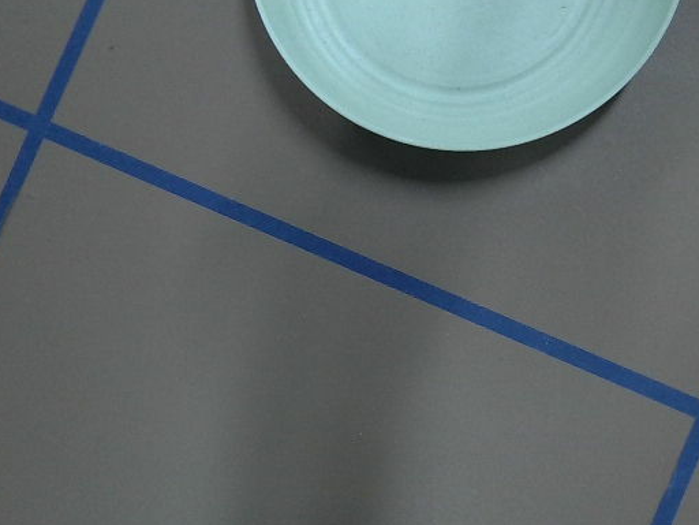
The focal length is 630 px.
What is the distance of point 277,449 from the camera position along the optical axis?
35.6cm

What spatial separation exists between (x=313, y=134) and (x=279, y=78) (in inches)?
1.47

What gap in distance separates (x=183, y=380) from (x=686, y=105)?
12.42 inches

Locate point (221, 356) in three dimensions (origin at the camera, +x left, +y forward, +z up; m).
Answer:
(0.071, 0.359, -0.052)

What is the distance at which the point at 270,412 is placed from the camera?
0.36 m

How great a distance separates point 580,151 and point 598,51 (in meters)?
0.05

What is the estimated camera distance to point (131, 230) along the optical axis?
36.4 cm

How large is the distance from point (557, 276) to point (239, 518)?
221 millimetres

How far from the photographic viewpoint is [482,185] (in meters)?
0.34

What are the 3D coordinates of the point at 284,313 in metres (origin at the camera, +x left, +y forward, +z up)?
(0.036, 0.354, -0.028)

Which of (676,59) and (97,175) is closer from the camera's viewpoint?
(676,59)

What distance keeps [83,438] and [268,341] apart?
0.390 feet

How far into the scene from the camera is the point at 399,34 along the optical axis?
34.0 cm

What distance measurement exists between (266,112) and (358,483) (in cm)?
21.2

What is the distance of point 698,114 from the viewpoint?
329mm

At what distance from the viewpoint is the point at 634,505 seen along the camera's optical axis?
335 mm

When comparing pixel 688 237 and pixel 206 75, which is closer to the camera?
pixel 688 237

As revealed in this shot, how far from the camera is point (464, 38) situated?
33.7 cm

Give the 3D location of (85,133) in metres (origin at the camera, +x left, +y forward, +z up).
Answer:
(0.151, 0.366, 0.074)

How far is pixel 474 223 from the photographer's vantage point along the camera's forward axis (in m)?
0.34

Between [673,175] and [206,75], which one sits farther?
[206,75]
